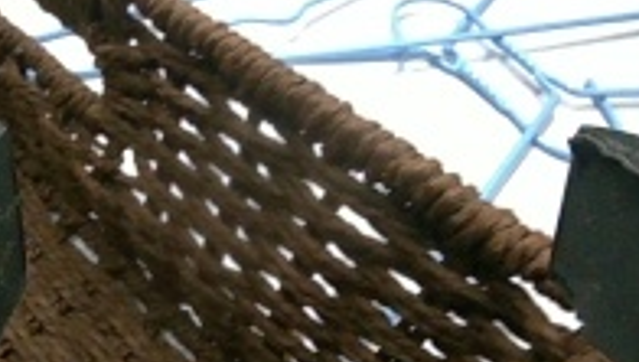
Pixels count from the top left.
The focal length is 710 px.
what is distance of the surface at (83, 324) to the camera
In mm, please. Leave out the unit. 227
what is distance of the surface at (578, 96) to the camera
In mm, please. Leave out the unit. 367
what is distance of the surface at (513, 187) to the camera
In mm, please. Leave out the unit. 312
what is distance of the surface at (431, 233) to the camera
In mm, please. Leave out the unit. 136
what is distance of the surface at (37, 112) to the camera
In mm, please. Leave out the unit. 233
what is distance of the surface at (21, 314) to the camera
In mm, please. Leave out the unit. 226
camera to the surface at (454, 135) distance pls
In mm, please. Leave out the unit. 332
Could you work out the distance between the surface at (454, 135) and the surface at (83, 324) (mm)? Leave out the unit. 187
